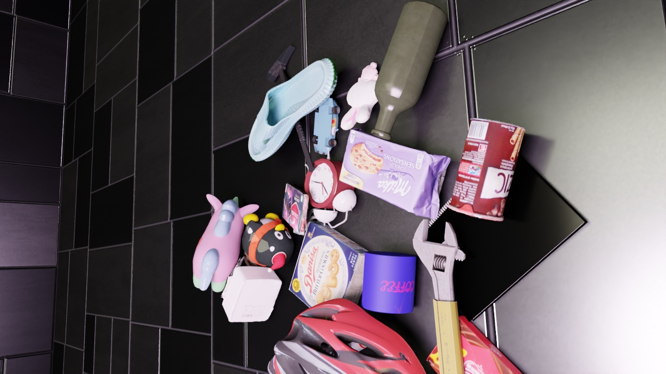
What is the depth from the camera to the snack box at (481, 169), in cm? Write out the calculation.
Edge pixels: (497, 121), (474, 216)
Real size across the line of sight ≈ 12.7 cm
Size in pixels = √((497 − 474)² + (216 − 121)²) = 98 px
Focal length ≈ 480 px
Depth = focal length × real size / size in pixels = 480 × 12.7 / 98 = 62.2 cm
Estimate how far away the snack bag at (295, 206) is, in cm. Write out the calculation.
Edge pixels: (298, 189), (293, 232)
Real size across the line of sight ≈ 8.4 cm
Size in pixels = √((298 − 293)² + (232 − 189)²) = 43 px
Depth = focal length × real size / size in pixels = 480 × 8.4 / 43 = 93.8 cm
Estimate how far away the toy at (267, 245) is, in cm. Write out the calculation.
Edge pixels: (271, 212), (272, 269)
Real size across the line of sight ≈ 11.4 cm
Size in pixels = √((272 − 271)² + (269 − 212)²) = 57 px
Depth = focal length × real size / size in pixels = 480 × 11.4 / 57 = 96.0 cm
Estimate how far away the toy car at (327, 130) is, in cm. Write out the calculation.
Edge pixels: (329, 97), (323, 154)
Real size across the line of sight ≈ 11.0 cm
Size in pixels = √((329 − 323)² + (154 − 97)²) = 57 px
Depth = focal length × real size / size in pixels = 480 × 11.0 / 57 = 92.6 cm
